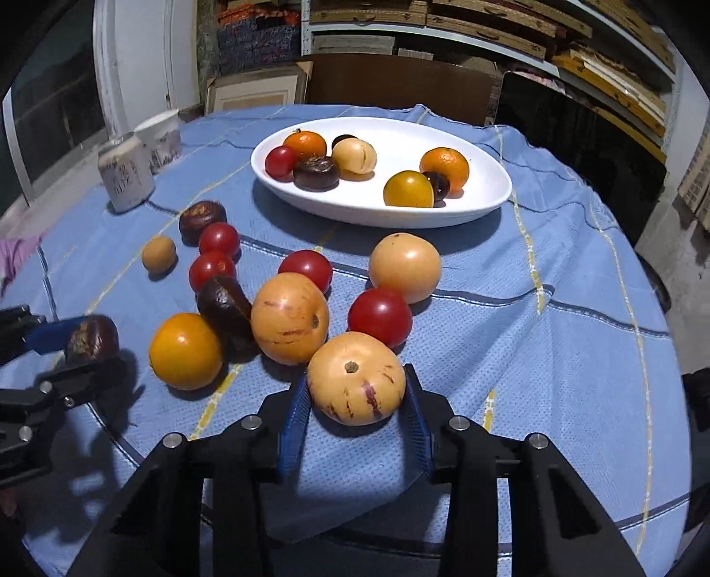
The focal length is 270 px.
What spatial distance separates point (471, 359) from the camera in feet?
0.433

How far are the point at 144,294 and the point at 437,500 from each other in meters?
0.226

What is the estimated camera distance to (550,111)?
1.935 metres

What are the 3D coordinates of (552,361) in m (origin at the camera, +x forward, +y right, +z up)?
(0.138, 0.124, -0.037)

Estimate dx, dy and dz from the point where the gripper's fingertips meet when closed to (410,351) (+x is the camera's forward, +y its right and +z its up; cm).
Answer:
(1.4, 2.8, 1.0)

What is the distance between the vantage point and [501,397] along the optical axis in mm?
126

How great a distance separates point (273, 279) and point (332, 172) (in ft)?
0.473

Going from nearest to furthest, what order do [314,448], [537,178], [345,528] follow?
[345,528] < [314,448] < [537,178]

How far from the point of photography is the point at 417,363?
5.45 inches

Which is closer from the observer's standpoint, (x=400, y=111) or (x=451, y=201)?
(x=451, y=201)

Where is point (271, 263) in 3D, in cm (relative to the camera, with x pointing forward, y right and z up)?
(18.0, -5.9, 2.7)

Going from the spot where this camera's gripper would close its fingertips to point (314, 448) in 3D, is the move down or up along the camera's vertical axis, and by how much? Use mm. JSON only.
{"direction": "down", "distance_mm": 29}

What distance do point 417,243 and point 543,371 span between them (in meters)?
0.109

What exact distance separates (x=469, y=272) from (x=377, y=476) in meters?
0.145

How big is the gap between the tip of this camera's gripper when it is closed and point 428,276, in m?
0.063

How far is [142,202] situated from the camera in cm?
24.5

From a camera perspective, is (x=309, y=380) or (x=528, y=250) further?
(x=528, y=250)

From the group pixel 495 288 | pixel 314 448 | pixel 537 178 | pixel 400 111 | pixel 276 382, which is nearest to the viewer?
pixel 314 448

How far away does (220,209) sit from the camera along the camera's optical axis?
0.629 feet

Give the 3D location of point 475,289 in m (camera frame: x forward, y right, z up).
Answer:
(0.170, 0.079, 0.009)

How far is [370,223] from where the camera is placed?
17.9 centimetres

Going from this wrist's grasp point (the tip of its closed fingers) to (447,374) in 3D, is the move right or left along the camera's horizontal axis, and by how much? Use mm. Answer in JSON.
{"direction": "right", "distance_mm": 45}

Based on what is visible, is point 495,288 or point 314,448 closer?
point 314,448

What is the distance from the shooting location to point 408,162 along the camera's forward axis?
0.283m

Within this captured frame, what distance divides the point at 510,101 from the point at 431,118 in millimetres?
2950

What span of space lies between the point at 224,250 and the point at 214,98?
159.9 centimetres

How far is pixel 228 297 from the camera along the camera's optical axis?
0.116 metres
